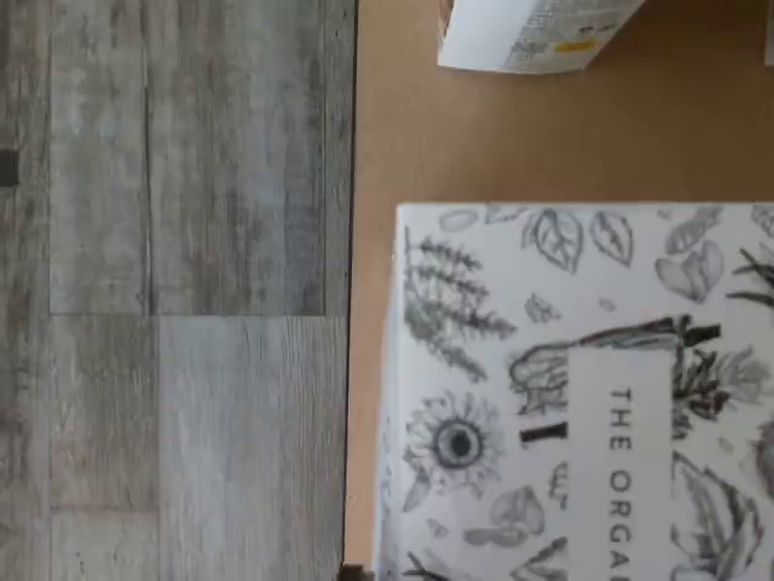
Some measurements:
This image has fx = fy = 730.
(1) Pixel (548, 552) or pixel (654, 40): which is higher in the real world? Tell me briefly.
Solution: It's pixel (548, 552).
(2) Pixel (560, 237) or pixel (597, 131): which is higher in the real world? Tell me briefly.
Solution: It's pixel (560, 237).
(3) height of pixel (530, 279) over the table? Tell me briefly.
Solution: Its height is 18.4 centimeters.
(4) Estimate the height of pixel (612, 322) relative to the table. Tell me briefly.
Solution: Its height is 18.6 centimeters.
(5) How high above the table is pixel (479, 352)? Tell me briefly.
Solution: It's 18.4 centimeters up.
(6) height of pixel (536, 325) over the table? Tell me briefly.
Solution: Its height is 18.5 centimeters.
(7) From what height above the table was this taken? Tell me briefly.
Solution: It's 29.0 centimeters up.
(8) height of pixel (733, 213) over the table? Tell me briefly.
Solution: It's 18.4 centimeters up.
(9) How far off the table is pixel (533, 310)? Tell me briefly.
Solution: It's 18.5 centimeters up.
